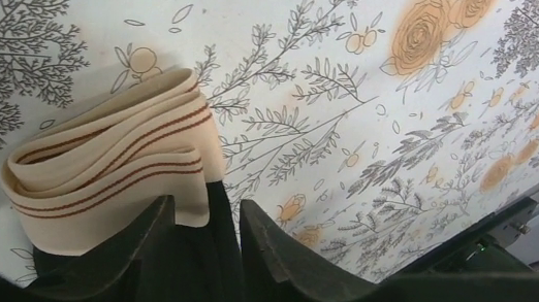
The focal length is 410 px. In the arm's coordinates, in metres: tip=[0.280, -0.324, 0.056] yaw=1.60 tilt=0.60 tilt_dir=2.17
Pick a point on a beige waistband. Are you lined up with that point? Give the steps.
Beige waistband: at (76, 182)
Where the gripper would land if lowered vertically: (204, 205)
Offset right in the picture ≈ -0.041 m
Offset up in the picture ≈ 0.018 m
Picture right, in the arm's axes = (cos(yaw), sin(yaw)) = (cos(1.60), sin(1.60)) = (-0.029, 1.000)
Picture up, in the arm's axes = (-sin(yaw), cos(yaw)) = (-1.000, -0.029)
Move = offset right × picture right + offset up × picture up = -0.041 × (-0.029, 1.000) + 0.018 × (-1.000, -0.029) = (-0.017, -0.042) m
Target = tip + move = (0.280, -0.324) + (-0.017, -0.042) = (0.263, -0.366) m
Length of the move = √((-0.017)² + (-0.042)²) = 0.045 m
Lined up (within 0.02 m)? 0.045 ≥ 0.02, so no
